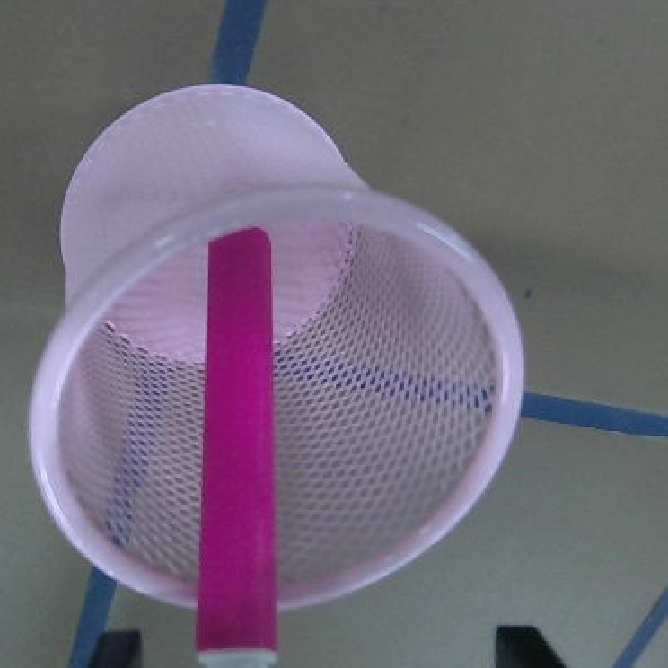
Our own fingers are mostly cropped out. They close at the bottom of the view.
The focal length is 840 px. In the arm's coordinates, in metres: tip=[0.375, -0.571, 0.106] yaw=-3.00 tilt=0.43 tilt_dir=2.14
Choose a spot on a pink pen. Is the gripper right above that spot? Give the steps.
Pink pen: pixel (236, 473)
Going straight down, the gripper lands at: (295, 604)
Error right in the picture ≈ -0.009 m
Error up in the picture ≈ 0.028 m
Picture right, in the arm's axes = (cos(yaw), sin(yaw)) = (cos(-3.00), sin(-3.00)) = (-0.990, -0.141)
Picture up, in the arm's axes = (-sin(yaw), cos(yaw)) = (0.141, -0.990)
Move = error right × picture right + error up × picture up = -0.009 × (-0.990, -0.141) + 0.028 × (0.141, -0.990) = (0.013, -0.026) m
Goal = tip + move = (0.375, -0.571) + (0.013, -0.026) = (0.388, -0.597) m
Distance to move = √(0.013² + (-0.026)²) = 0.029 m
Lined up (within 0.02 m)? 0.029 ≥ 0.02, so no
